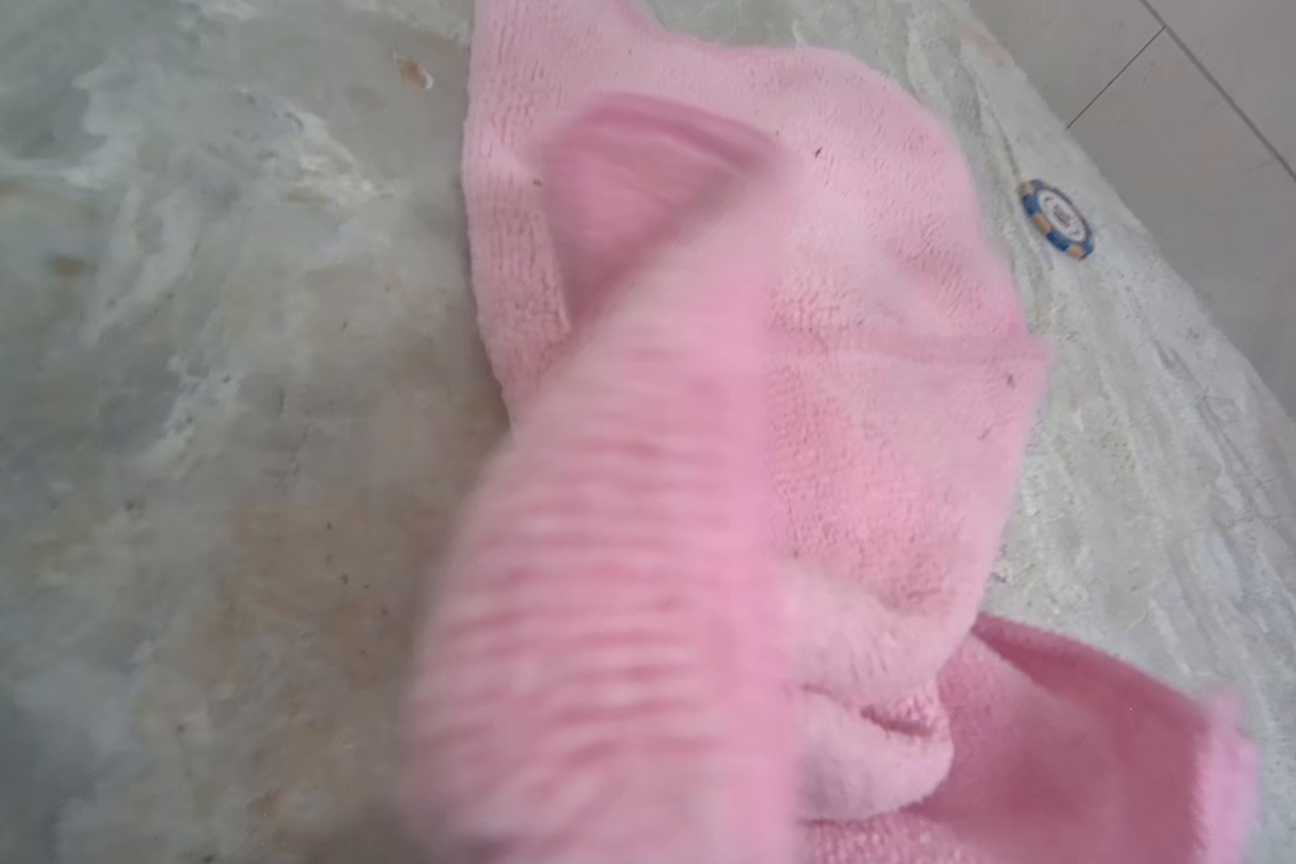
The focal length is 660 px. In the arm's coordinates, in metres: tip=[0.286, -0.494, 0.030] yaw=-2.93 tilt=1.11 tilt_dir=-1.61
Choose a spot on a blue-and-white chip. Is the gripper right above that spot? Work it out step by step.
Blue-and-white chip: at (1056, 216)
Spot straight below the gripper: (657, 848)
Gap right in the image: about 0.180 m
Gap up in the image: about 0.237 m
Image right, in the arm's axes = (cos(yaw), sin(yaw)) = (cos(-2.93), sin(-2.93)) = (-0.978, -0.210)
Image up, in the arm's axes = (-sin(yaw), cos(yaw)) = (0.210, -0.978)
Move = gap right * image right + gap up * image up = 0.180 * (-0.978, -0.210) + 0.237 * (0.210, -0.978) = (-0.126, -0.270) m
New position = tip + move = (0.286, -0.494) + (-0.126, -0.270) = (0.160, -0.764) m
Distance to move = sqrt((-0.126)^2 + (-0.270)^2) = 0.298 m
Lined up (within 0.02 m)? 0.298 >= 0.02, so no
